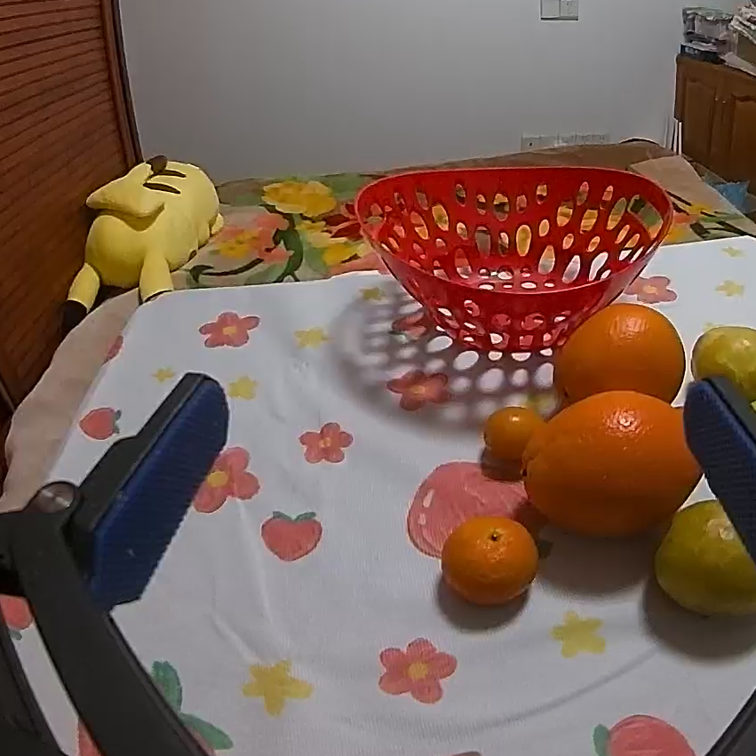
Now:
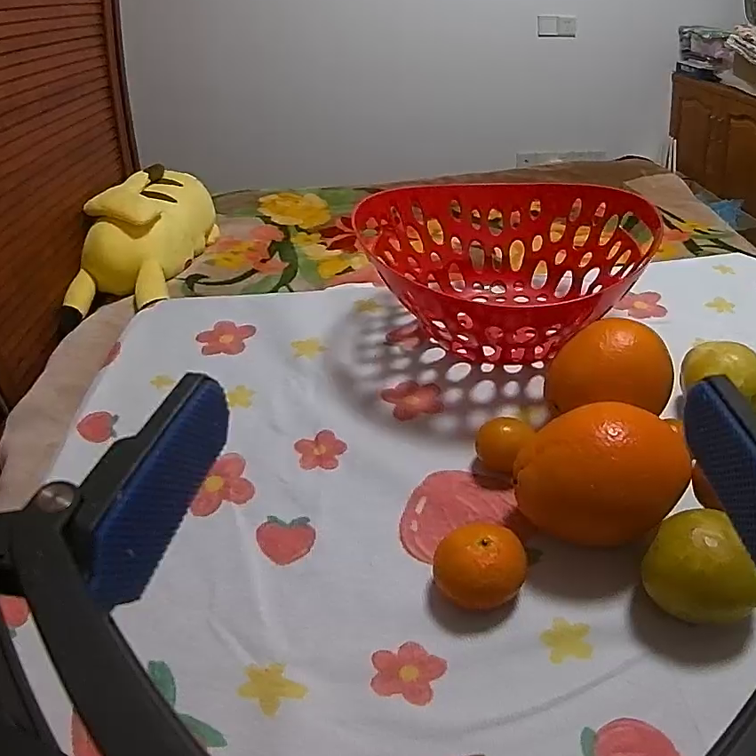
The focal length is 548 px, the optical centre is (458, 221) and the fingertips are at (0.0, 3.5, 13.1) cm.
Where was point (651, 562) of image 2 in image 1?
[665, 554]
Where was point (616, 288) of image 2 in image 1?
[625, 273]
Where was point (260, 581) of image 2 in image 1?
[263, 576]
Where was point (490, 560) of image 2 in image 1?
[499, 554]
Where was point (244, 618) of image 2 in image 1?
[246, 613]
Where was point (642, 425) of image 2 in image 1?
[654, 413]
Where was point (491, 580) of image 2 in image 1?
[501, 575]
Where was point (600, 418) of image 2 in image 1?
[612, 407]
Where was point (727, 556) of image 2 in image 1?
[742, 547]
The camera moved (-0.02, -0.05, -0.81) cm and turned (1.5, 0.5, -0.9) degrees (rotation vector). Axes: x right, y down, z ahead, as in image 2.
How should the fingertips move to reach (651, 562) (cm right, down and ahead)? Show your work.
Match in image 1: (665, 554)
Lens distortion: too large to triangulate
Estimated depth ≈ 20.9 cm
Right of the camera ≈ 9.1 cm
Down from the camera ≈ 16.1 cm
Offset = (right, down, depth) − fingertips = (9.1, 16.1, 20.9) − (0.0, 3.5, 13.1) = (9.1, 12.6, 7.8) cm
Between the fingers? no
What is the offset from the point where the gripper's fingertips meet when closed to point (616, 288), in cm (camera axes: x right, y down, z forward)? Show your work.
Match in image 1: (625, 273)
Lens distortion: small
With the camera's turn undone = (625, 273) rotated by (-1.5, -0.5, 0.9) degrees = (619, 290)
Parallax in x = 619 − 616 = 3 px, too small to triangulate
Estimated depth ≈ 34.5 cm
Right of the camera ≈ 10.3 cm
Down from the camera ≈ 4.4 cm
Offset = (right, down, depth) − fingertips = (10.3, 4.4, 34.5) − (0.0, 3.5, 13.1) = (10.3, 0.9, 21.4) cm
Between the fingers? no
